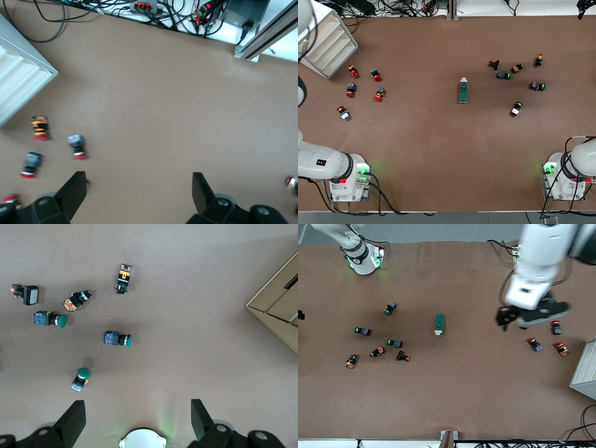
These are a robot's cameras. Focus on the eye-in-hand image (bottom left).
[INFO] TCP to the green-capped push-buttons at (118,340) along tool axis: 37 cm
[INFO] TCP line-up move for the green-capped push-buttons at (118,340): 8 cm left, 1 cm up
